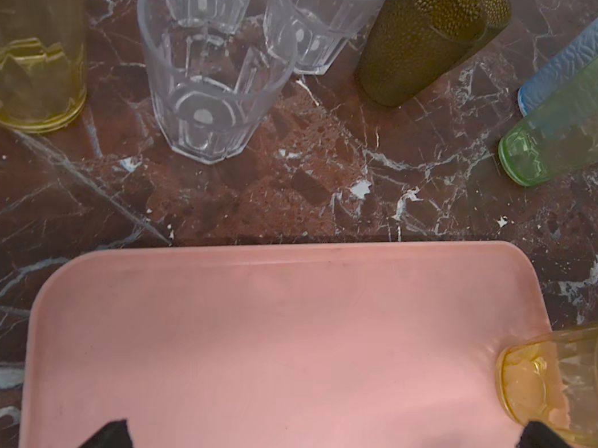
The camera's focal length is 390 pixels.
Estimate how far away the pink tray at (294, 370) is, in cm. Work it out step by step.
Physical size: about 31.5 cm
Opposite edges: (23, 411), (500, 405)
Size in the image = sqrt((500 - 23)^2 + (411 - 405)^2) = 477 px
Depth = focal length * physical size / size in the image = 390 * 31.5 / 477 = 25.8 cm
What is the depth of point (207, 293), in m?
0.25
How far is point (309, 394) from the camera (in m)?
0.25
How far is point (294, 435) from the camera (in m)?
0.24
